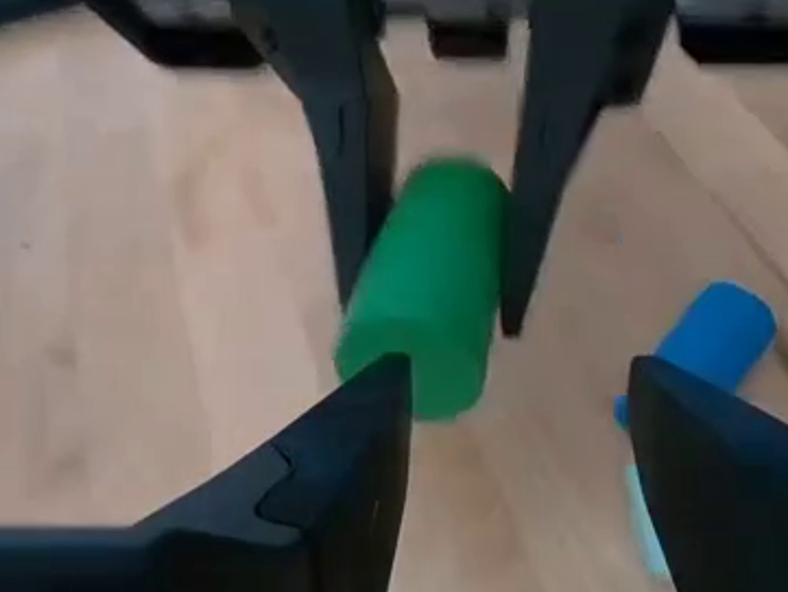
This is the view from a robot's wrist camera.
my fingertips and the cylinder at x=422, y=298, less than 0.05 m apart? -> Yes
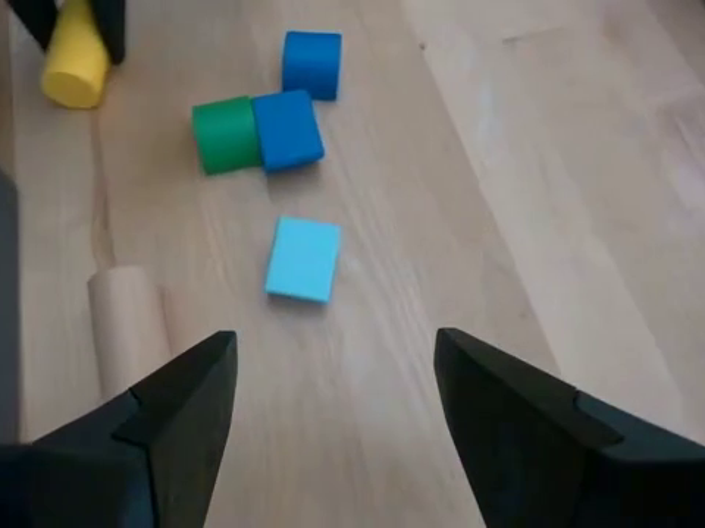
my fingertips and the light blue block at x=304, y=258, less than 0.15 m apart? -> Yes
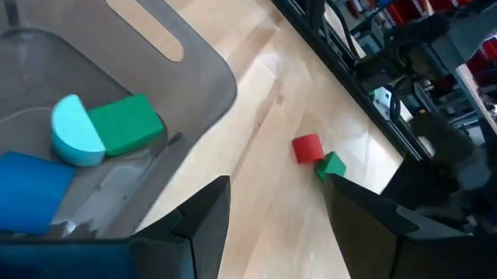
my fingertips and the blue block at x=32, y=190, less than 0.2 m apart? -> Yes
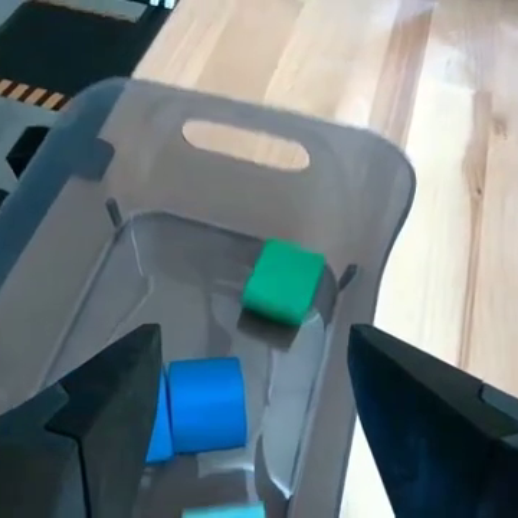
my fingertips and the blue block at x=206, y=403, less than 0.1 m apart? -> Yes
